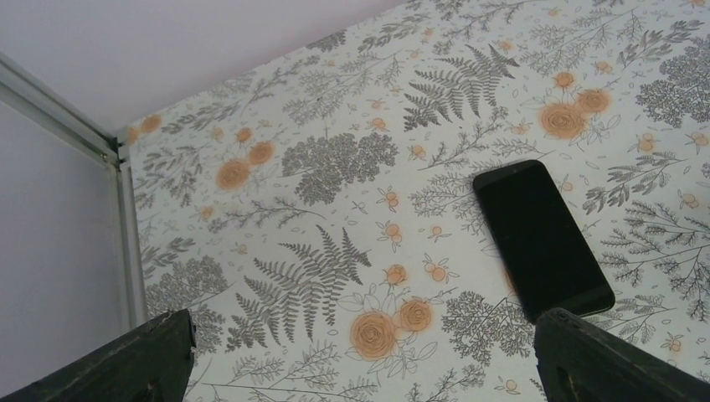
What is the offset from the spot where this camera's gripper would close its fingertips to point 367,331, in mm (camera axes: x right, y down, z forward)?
(8, 81, 223)

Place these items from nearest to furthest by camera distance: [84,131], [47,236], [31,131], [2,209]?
[2,209]
[47,236]
[31,131]
[84,131]

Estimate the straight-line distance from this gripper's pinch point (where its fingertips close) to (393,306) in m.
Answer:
0.238

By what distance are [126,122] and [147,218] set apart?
173 mm

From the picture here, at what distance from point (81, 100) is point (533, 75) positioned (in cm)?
54.6

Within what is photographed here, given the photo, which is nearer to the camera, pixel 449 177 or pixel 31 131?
pixel 449 177

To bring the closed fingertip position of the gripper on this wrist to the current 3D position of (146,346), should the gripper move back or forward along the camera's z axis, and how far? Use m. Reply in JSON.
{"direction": "back", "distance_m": 0.019}

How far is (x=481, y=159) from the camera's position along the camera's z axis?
1.220 ft

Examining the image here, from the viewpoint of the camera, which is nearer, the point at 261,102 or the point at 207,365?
the point at 207,365

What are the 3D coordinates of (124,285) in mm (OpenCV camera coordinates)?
(-261, 96, 403)

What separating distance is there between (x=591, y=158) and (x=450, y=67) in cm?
18.5

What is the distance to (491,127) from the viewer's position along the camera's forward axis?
1.266ft

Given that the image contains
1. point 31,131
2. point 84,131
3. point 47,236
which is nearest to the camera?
point 47,236

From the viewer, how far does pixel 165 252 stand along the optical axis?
0.388 m

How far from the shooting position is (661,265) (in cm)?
30.1

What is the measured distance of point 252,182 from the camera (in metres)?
0.408

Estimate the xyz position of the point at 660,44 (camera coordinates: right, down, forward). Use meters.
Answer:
(0.334, -0.171, 0.395)

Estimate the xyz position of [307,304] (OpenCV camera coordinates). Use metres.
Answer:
(-0.045, 0.097, 0.338)

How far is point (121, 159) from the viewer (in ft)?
1.575

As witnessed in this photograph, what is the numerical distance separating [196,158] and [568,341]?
0.440 m

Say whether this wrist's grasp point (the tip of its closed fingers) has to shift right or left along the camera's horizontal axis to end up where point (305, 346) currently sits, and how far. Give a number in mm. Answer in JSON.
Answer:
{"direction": "left", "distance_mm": 48}

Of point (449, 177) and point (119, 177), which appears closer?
point (449, 177)

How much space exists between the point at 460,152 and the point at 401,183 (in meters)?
0.070

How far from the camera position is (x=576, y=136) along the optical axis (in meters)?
0.365

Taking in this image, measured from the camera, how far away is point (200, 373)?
327 millimetres

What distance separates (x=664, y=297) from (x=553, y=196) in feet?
0.377

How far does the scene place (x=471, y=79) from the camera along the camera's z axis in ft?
1.372
